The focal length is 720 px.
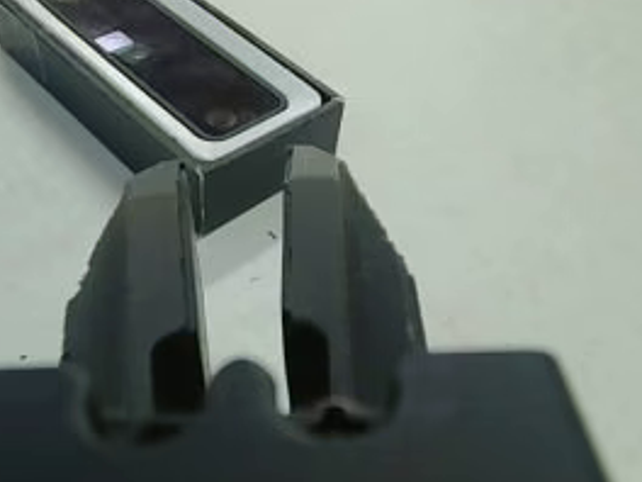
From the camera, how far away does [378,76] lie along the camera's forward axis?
0.233 meters

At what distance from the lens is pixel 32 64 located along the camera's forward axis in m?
0.207

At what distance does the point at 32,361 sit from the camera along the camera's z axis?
15.1cm

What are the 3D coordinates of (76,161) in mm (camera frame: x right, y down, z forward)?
(-67, -22, 192)

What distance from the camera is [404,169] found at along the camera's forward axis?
0.205 meters

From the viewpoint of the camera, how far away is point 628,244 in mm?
195

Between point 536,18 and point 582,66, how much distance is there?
3.1 cm

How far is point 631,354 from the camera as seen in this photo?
17.1cm

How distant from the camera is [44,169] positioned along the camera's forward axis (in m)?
0.188

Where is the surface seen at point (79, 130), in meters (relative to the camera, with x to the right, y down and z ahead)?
(-0.069, -0.032, 0.199)

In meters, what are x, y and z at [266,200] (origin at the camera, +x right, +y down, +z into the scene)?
(-0.015, -0.011, 0.190)

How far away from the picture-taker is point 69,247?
172 mm

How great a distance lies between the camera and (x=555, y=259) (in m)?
0.188

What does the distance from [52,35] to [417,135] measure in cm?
10.9

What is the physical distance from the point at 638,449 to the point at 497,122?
104 millimetres
